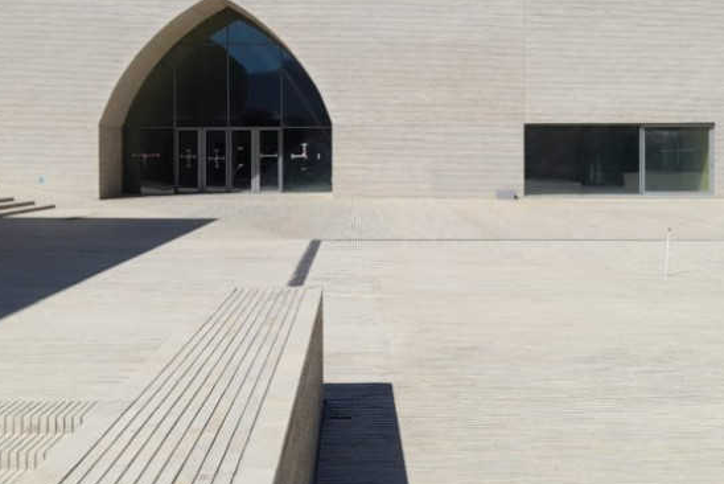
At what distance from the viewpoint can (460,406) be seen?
5594 millimetres

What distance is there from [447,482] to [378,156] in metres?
20.8

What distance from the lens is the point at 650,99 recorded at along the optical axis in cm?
2495

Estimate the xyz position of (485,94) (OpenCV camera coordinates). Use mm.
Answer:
(3700, -4433, 24777)

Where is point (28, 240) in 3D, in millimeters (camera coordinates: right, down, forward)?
(-5687, -45, 14158)

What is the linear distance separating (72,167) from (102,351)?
19969 mm

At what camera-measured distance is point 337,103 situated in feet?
81.6

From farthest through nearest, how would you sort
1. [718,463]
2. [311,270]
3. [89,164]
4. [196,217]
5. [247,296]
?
[89,164]
[196,217]
[311,270]
[247,296]
[718,463]

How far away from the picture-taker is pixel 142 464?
3003 millimetres

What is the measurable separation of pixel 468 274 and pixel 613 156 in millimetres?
16616

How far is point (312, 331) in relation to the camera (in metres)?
5.06

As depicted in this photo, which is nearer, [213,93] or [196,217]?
[196,217]

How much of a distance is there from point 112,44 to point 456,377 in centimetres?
2089

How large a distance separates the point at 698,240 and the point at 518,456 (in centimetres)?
1077

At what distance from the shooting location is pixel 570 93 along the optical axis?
81.5 ft

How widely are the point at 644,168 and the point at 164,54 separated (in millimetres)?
15625

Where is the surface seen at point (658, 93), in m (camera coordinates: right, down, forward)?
(8.92, -4.49, 24.92)

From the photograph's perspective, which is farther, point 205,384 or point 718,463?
point 718,463

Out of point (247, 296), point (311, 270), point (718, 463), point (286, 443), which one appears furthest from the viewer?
point (311, 270)

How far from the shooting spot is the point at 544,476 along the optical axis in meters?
4.59

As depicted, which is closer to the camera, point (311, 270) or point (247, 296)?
point (247, 296)

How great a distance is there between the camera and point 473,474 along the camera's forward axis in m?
4.64

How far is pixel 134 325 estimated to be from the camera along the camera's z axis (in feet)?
22.4
